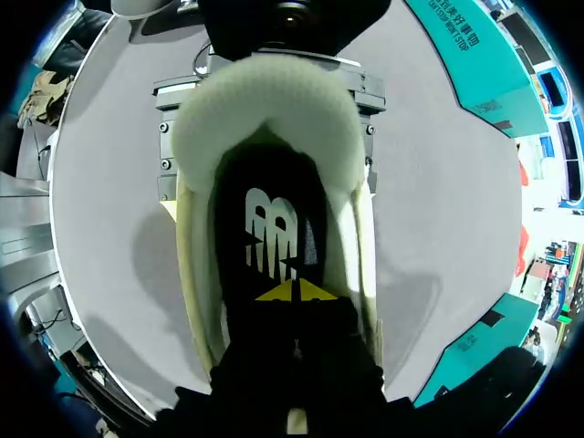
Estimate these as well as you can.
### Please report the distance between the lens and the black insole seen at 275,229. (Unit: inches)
Maybe 4.0 in.

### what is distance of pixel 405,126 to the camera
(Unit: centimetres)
That's 16.1 cm.

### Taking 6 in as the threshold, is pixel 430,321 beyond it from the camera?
Yes.

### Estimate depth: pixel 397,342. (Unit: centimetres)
It's 17.5 cm away.

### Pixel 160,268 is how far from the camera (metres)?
The camera is 0.137 m from pixel 160,268.

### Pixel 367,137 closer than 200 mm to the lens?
Yes.

